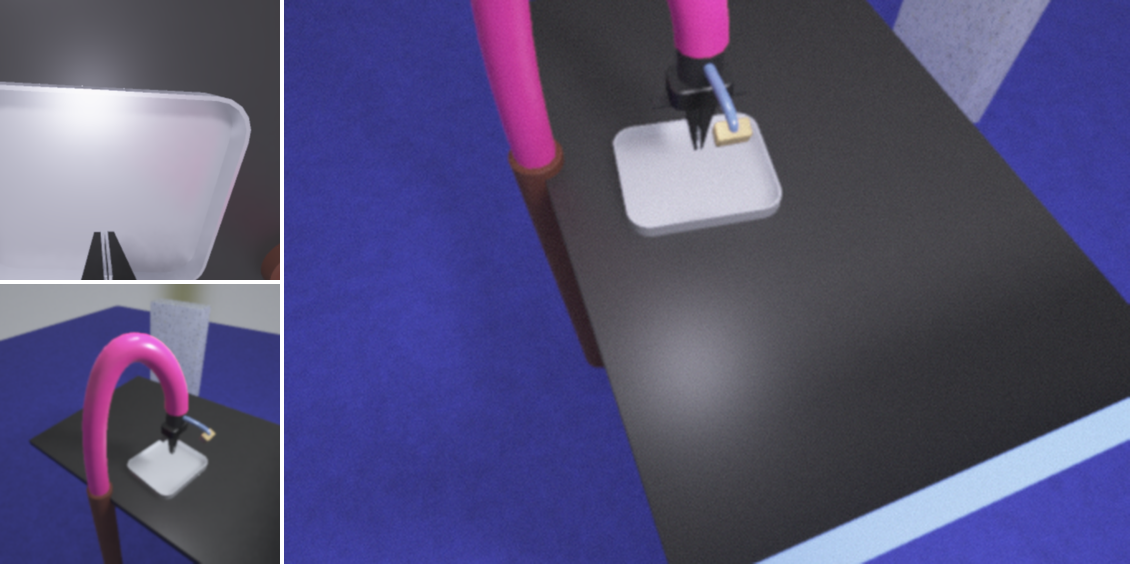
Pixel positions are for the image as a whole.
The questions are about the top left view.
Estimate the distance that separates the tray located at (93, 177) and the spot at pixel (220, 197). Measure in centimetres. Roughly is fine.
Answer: around 13 centimetres
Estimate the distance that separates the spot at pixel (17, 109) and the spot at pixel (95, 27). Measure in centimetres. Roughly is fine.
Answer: around 9 centimetres
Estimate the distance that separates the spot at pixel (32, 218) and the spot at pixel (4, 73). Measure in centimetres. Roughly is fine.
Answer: around 15 centimetres
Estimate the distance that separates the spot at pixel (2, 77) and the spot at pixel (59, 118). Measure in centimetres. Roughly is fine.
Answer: around 6 centimetres
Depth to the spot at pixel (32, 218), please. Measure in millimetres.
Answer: around 228 millimetres
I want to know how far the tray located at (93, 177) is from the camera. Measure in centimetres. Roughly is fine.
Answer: around 23 centimetres
